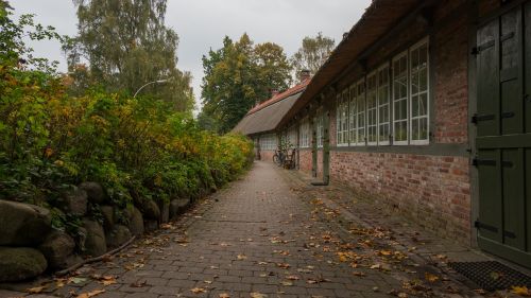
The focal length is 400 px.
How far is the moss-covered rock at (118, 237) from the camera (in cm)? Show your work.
Opposite edges: (106, 243), (129, 230)
Real size ≈ 32.4 cm
Size in the image = sqrt((129 - 106)^2 + (243 - 230)^2) = 26 px
Distance from the camera = focal length * real size / size in the image = 400 * 32.4 / 26 = 498.5 cm
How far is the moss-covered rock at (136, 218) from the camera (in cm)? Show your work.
Opposite edges: (133, 206), (137, 235)
Real size ≈ 40.1 cm
Size in the image = sqrt((137 - 133)^2 + (235 - 206)^2) = 29 px
Distance from the camera = focal length * real size / size in the image = 400 * 40.1 / 29 = 553.1 cm
